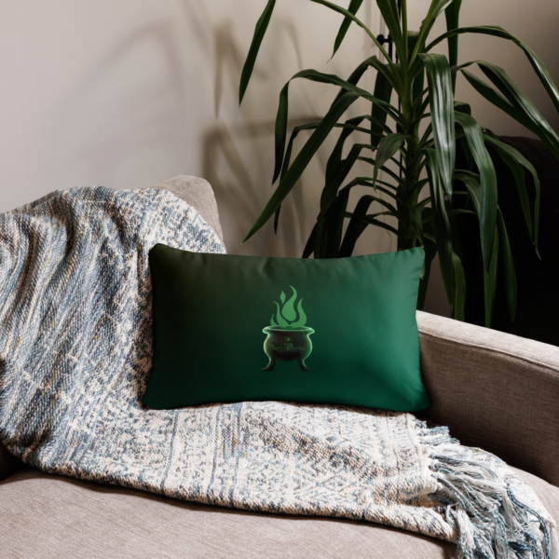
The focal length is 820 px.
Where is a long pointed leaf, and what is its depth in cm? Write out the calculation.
Location: (441, 224)
Edges: (429, 149), (452, 306)
Size in pixels = sqrt((452 - 429)**2 + (306 - 149)**2) = 159 px
Real size ~ 33.2 cm
Depth = focal length * real size / size in pixels = 820 * 33.2 / 159 = 171.2 cm
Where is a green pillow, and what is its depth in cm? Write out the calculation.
Location: (286, 331)
Edges: (155, 328), (417, 334)
Size in pixels = sqrt((417 - 155)**2 + (334 - 328)**2) = 262 px
Real size ~ 49.4 cm
Depth = focal length * real size / size in pixels = 820 * 49.4 / 262 = 154.6 cm
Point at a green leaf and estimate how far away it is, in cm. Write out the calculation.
Location: (484, 182)
Edges: (468, 115), (488, 267)
Size in pixels = sqrt((488 - 468)**2 + (267 - 115)**2) = 153 px
Real size ~ 32.0 cm
Depth = focal length * real size / size in pixels = 820 * 32.0 / 153 = 171.5 cm
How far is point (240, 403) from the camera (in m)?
1.522
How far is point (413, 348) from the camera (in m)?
1.567
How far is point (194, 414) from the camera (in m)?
1.511
